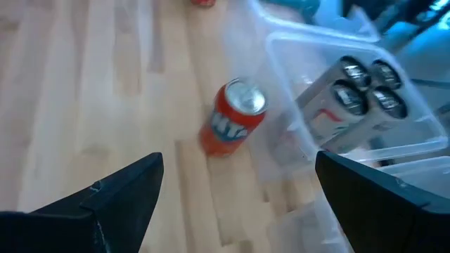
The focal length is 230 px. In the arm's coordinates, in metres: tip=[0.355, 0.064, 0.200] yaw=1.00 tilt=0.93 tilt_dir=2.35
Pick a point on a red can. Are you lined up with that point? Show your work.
Red can: at (238, 114)
Where the gripper would land, going straight down: (183, 224)
Error right in the image ~ 0.037 m
Error up in the image ~ 0.101 m
Image right, in the arm's axes = (cos(yaw), sin(yaw)) = (cos(1.00), sin(1.00)) = (0.540, 0.841)
Image up, in the arm's axes = (-sin(yaw), cos(yaw)) = (-0.841, 0.540)
Move = error right * image right + error up * image up = 0.037 * (0.540, 0.841) + 0.101 * (-0.841, 0.540) = (-0.065, 0.086) m
Target = tip + move = (0.355, 0.064) + (-0.065, 0.086) = (0.290, 0.150) m
Length of the move = sqrt((-0.065)**2 + 0.086**2) = 0.108 m
Lined up (within 0.02 m)? 0.108 >= 0.02, so no
